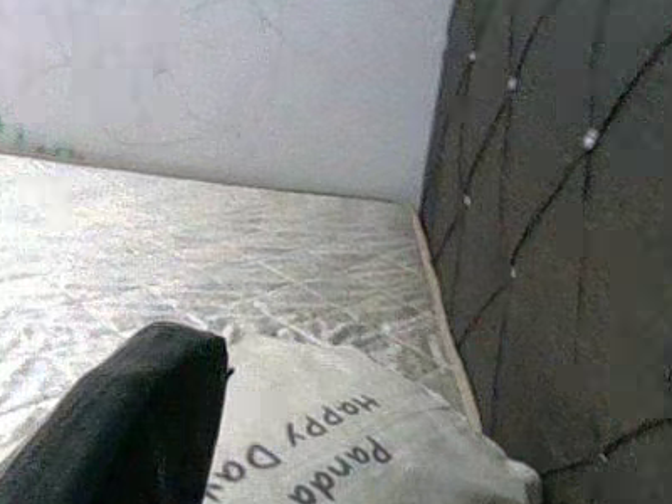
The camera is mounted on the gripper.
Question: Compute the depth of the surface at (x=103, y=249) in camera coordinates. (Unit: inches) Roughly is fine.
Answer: Approximately 41 in.

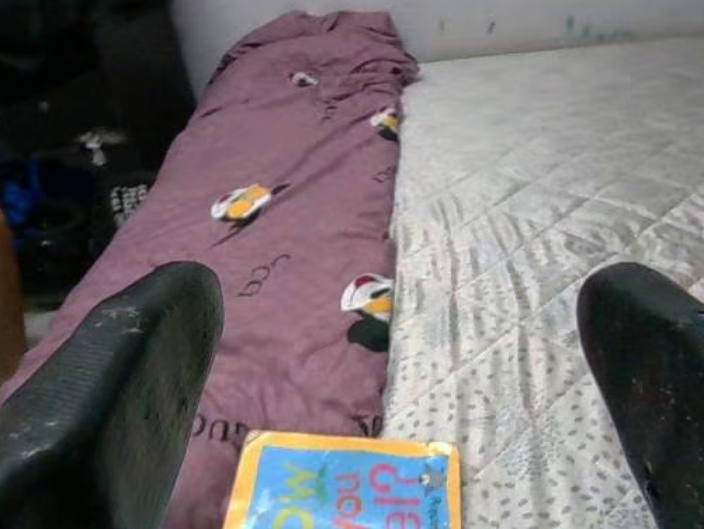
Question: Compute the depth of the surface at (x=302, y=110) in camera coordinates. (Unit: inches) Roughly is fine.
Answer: Approximately 44 in.

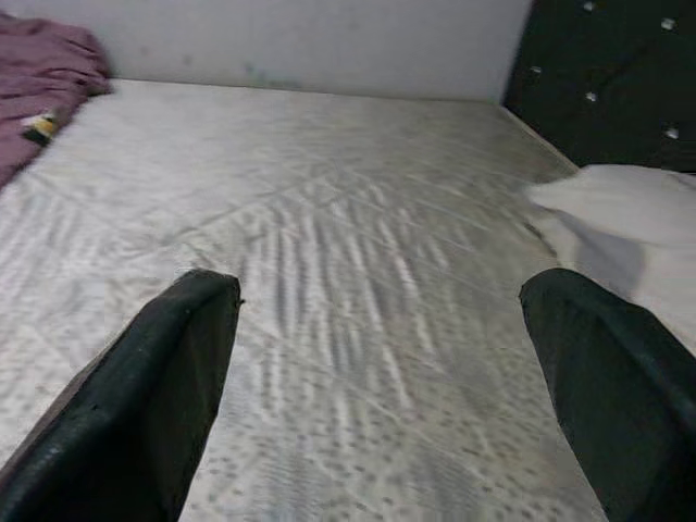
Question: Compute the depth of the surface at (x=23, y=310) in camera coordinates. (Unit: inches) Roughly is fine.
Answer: Approximately 22 in.

